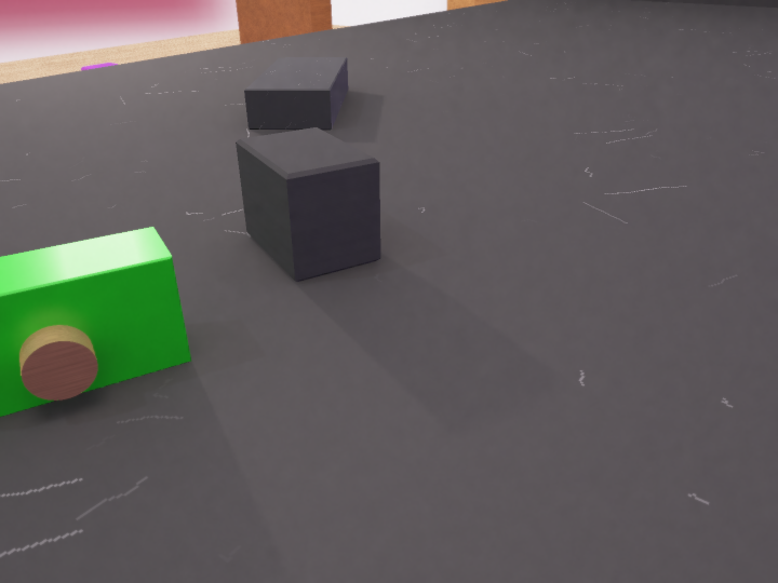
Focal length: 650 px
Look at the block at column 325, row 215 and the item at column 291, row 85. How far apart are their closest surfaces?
about 15cm

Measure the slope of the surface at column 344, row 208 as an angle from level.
about 90°

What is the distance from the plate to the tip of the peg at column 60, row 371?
about 1cm

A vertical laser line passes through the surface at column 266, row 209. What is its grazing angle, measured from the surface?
about 0°

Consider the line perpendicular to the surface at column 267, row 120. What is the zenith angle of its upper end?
about 90°

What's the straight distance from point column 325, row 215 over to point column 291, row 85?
about 22cm

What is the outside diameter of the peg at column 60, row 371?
about 2cm

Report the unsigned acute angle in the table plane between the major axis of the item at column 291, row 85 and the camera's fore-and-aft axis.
about 2°

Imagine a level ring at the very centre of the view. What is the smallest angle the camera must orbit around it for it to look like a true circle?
about 61°

